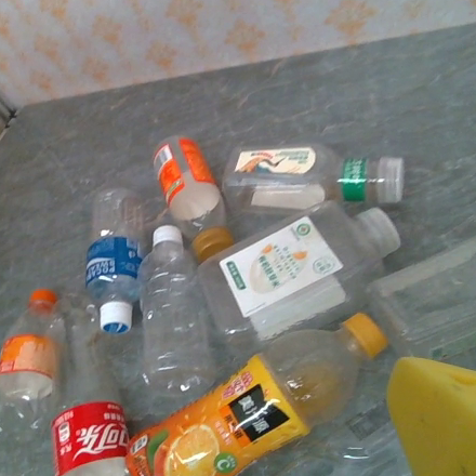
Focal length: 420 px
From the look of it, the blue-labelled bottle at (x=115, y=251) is 427 mm from the camera.
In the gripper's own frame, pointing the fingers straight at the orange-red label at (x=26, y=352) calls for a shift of 148 mm to the left and 226 mm down.
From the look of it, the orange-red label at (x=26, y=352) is 413 mm from the camera.
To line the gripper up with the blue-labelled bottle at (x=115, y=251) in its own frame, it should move 62 mm to the left and 144 mm down.
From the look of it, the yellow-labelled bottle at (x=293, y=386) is 283 mm from the camera.
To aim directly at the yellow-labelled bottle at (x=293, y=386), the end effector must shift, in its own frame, down.
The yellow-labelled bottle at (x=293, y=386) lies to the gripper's right.
